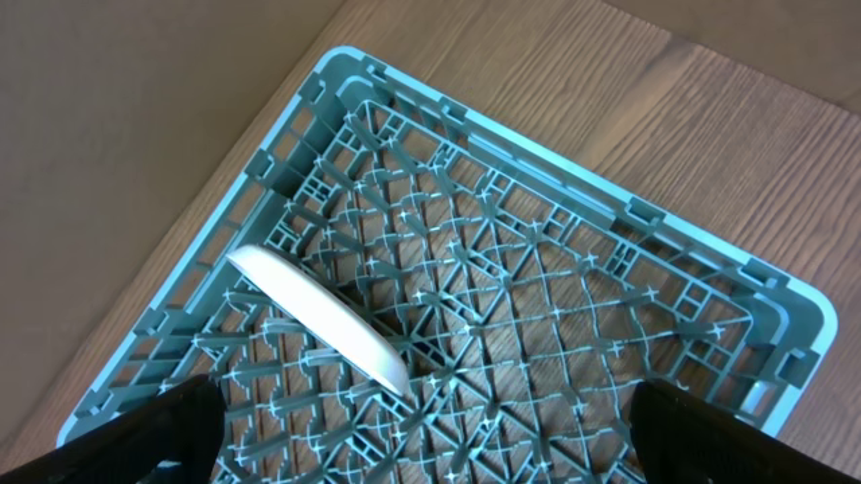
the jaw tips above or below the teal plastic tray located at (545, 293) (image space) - below
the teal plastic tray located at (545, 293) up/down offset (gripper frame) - down by 6 in
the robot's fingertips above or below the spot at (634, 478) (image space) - above
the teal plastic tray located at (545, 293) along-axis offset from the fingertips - 12 in
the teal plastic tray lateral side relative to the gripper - right
